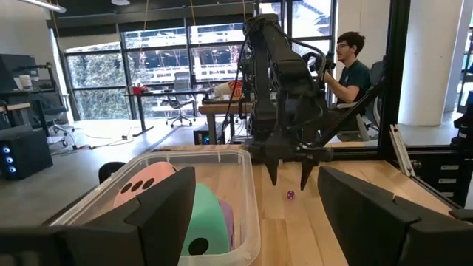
Where does the small purple die sit relative to the end effector, in its frame, along all three axes? Measure in mm. Format: JSON Positive means left and up and forward.
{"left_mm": -107, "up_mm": -250, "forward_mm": 357}

